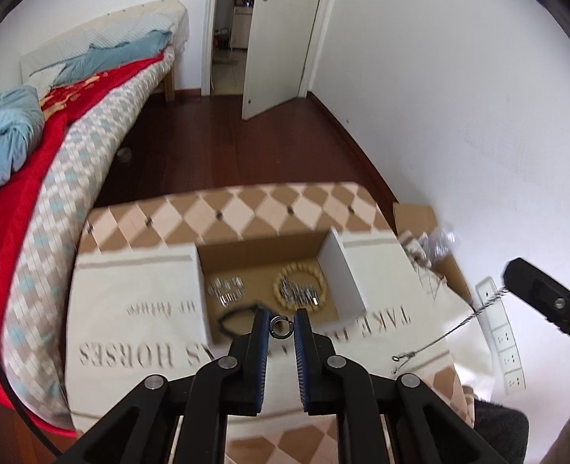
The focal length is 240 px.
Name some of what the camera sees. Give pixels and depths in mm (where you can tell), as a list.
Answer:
- checkered cloth (239,209): 400 mm
- chain (447,333)
- open door (278,52): 1365 mm
- small dark metal ring (280,326)
- wooden bead bracelet (323,293)
- open cardboard box (262,257): 320 mm

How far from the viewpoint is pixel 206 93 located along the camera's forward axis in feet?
5.808

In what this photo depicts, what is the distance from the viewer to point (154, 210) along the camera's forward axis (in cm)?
37.1

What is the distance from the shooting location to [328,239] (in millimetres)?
323

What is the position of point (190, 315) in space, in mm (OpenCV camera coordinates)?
(-121, 104, 279)

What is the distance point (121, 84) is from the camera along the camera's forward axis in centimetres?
72.2

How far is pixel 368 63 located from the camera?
1.128 metres

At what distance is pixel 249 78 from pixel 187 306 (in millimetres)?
1485

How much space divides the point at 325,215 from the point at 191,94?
1.958 metres

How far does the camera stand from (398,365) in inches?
10.88

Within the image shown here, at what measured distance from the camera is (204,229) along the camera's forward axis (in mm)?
365

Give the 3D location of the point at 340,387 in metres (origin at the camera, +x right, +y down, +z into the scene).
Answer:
(0.019, 0.052, 0.068)

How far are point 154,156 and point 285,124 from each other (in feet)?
2.967

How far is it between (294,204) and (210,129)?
1249 mm

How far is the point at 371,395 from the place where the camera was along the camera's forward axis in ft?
0.196

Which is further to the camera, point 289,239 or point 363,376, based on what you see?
point 289,239

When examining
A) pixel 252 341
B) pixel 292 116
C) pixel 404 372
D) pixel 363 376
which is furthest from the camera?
pixel 292 116

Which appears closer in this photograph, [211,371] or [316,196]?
[211,371]
